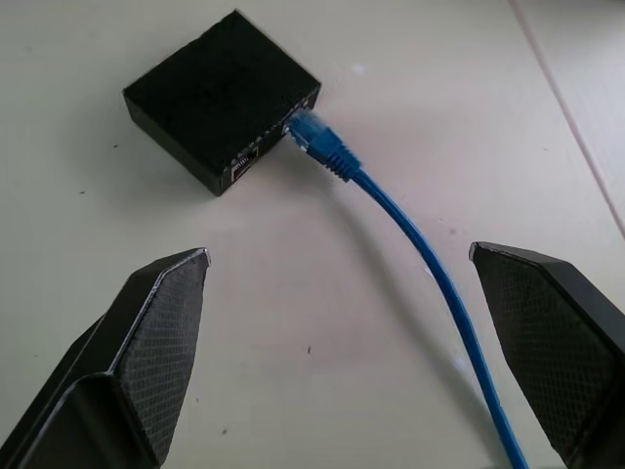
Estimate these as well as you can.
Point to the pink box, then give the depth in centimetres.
There isn't a pink box in this view.
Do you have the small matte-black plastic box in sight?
Yes
